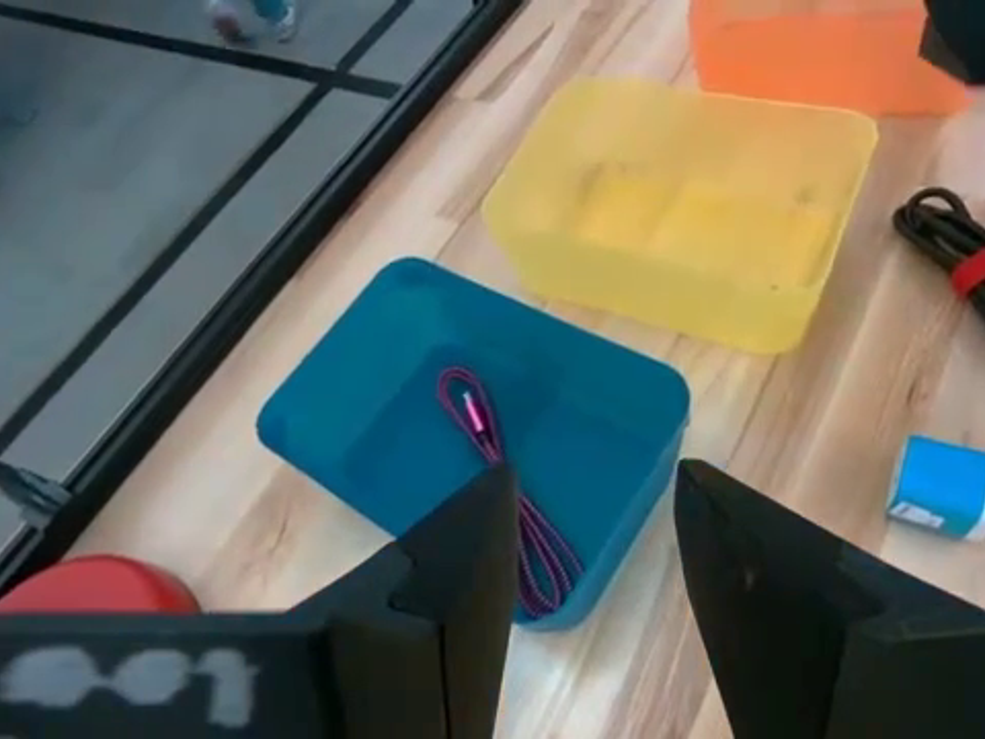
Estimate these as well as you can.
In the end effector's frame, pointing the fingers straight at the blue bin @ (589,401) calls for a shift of 1cm to the right and 8cm down.
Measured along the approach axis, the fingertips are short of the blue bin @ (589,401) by 24cm.
